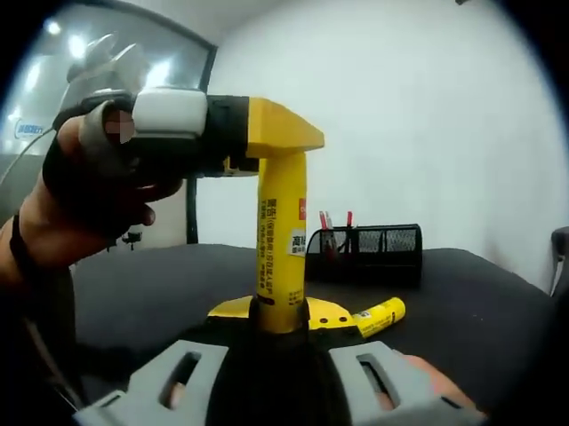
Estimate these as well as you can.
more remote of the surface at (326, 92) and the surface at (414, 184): the surface at (326, 92)
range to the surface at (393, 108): 51.1 centimeters
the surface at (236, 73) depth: 89.2 centimeters
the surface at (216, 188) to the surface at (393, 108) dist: 87.1 centimeters
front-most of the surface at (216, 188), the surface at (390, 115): the surface at (390, 115)
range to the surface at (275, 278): 10.4 centimeters
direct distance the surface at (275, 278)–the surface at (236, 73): 121.3 centimeters
